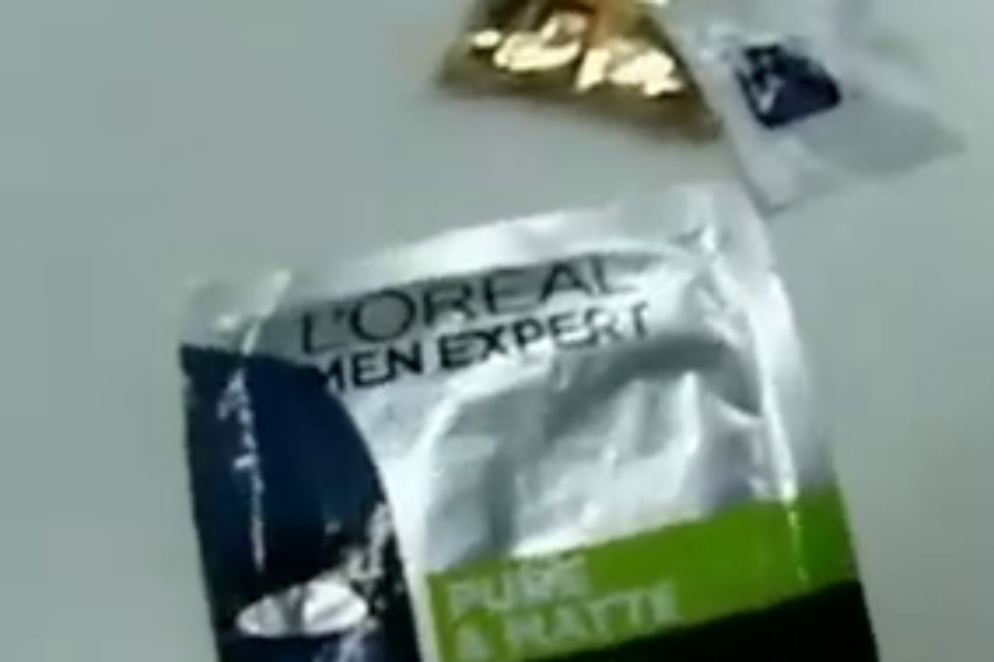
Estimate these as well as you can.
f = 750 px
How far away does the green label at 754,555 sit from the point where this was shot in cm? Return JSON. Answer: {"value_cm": 12.6}
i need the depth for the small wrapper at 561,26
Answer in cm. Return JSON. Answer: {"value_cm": 16.1}
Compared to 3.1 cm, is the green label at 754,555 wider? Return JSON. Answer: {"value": false}
